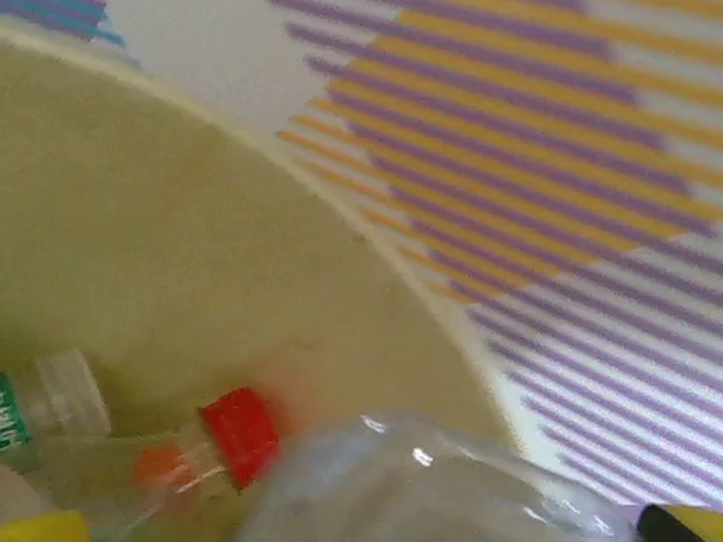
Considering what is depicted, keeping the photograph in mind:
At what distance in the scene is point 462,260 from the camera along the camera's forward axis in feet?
0.72

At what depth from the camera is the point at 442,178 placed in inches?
8.14

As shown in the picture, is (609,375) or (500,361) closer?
(609,375)

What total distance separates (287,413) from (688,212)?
0.13m

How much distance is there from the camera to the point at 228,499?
21.5cm

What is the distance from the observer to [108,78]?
12.5 cm

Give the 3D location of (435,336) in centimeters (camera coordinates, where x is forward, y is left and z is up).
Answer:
(15.5, -1.7, -1.5)

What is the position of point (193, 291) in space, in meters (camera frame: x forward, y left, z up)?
(0.186, 0.048, -0.006)

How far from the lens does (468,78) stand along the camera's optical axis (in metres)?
0.18

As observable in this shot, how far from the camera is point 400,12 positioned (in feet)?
0.61

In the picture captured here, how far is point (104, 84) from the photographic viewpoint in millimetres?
126

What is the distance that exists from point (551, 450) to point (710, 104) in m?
0.14

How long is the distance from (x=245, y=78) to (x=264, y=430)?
4.97 inches

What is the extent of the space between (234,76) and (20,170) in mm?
113

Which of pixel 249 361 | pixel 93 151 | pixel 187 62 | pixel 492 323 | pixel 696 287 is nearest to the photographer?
pixel 93 151

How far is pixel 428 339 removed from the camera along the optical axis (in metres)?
0.16

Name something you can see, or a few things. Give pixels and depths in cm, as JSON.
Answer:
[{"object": "bin", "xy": [74, 192], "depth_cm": 15.6}]

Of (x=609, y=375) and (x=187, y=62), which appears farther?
(x=187, y=62)
